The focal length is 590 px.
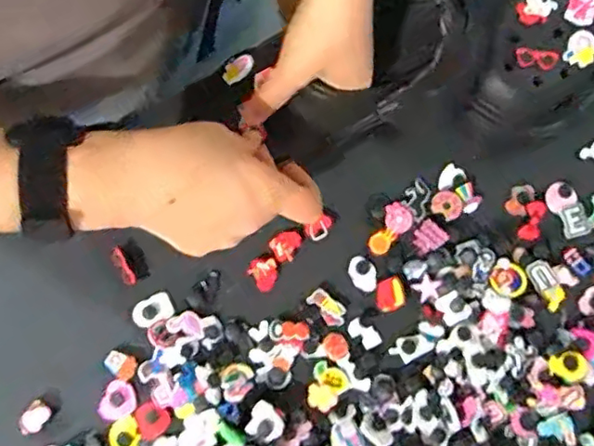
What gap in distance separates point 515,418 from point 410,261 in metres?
0.146

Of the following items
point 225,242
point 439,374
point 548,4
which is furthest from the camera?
point 439,374

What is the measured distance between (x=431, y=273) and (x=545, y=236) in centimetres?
10.3

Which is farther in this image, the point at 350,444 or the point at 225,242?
the point at 350,444

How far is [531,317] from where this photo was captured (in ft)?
1.595

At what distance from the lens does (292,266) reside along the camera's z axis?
49.2cm

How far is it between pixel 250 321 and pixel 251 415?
0.072m

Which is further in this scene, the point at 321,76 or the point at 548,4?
the point at 548,4

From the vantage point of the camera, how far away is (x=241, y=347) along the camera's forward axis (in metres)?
0.485

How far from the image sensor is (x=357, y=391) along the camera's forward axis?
479 mm

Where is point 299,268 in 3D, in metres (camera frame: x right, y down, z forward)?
(0.002, 0.037, 0.492)

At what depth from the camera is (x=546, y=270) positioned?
19.00 inches

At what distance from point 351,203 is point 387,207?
31mm

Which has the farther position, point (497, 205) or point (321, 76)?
point (497, 205)

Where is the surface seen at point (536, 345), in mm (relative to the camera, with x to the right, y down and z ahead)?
(194, 98, 485)

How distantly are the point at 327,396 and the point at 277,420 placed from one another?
43 mm

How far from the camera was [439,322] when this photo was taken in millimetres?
483

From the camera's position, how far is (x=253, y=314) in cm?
49.0

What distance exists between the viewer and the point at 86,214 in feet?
0.998

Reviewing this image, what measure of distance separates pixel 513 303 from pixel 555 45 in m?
0.206

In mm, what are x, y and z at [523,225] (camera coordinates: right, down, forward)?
(190, 1, 493)

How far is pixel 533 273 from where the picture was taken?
0.484 m

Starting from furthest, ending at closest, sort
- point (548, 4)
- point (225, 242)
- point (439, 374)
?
1. point (439, 374)
2. point (548, 4)
3. point (225, 242)
